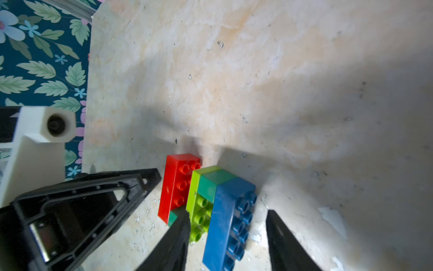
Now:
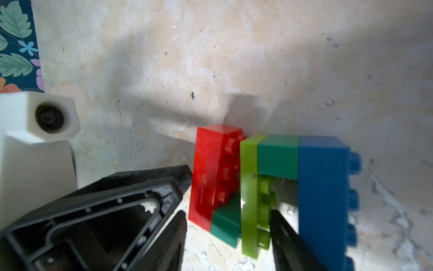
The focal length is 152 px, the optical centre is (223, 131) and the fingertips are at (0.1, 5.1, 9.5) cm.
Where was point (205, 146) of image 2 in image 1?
[170, 167]
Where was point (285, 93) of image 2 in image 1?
[224, 147]
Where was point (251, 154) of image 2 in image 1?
[196, 179]
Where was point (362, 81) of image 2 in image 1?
[258, 145]
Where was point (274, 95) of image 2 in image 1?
[218, 147]
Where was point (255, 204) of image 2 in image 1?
[192, 211]
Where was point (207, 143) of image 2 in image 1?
[170, 165]
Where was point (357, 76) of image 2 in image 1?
[256, 141]
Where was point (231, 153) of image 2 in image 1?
[183, 174]
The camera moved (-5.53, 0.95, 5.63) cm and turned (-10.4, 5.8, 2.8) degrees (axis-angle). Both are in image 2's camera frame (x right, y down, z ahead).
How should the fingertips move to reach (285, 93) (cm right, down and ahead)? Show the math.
In image 1: (224, 147)
Lens distortion: small
With the camera's turn undone = (224, 147) rotated by (10.4, -5.8, -2.8) degrees = (209, 120)
Shift in x = 209 − 285 = -76 px
Pixels from centre = 209 − 223 = -14 px
Depth = (focal length × move right − pixels from centre × move ahead) ÷ shift = (152 × (-5.53) − (-14) × 5.63) ÷ (-76) = (-840.56 − (-78.82)) ÷ (-76) = -761.74 ÷ (-76) = 10.0 cm
Right of the camera ≈ 4.1 cm
Down from the camera ≈ -2.3 cm
Offset = (right, down, depth) − fingertips = (4.1, -2.3, 10.0) − (0.1, 5.1, 9.5) = (4.0, -7.4, 0.5) cm
Would the fingertips close on that exact spot? no
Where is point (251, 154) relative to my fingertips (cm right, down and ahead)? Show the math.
In image 1: (196, 179)
Lens distortion: small
With the camera's turn undone = (196, 179) rotated by (10.4, -5.8, -2.8) degrees = (183, 152)
Shift in x = 183 − 251 = -68 px
Pixels from centre = 183 − 223 = -40 px
Depth = (focal length × move right − pixels from centre × move ahead) ÷ shift = (152 × (-5.53) − (-40) × 5.63) ÷ (-68) = (-840.56 − (-225.2)) ÷ (-68) = -615.36 ÷ (-68) = 9.0 cm
Right of the camera = (x − centre x) × depth ÷ focal length = (251 − 223) × 9.0 ÷ 152 = 1.7 cm
Down from the camera = (y − centre y) × depth ÷ focal length = (154 − 131) × 9.0 ÷ 152 = 1.4 cm
Offset = (right, down, depth) − fingertips = (1.7, 1.4, 9.0) − (0.1, 5.1, 9.5) = (1.6, -3.7, -0.5) cm
Would the fingertips close on that exact spot? no
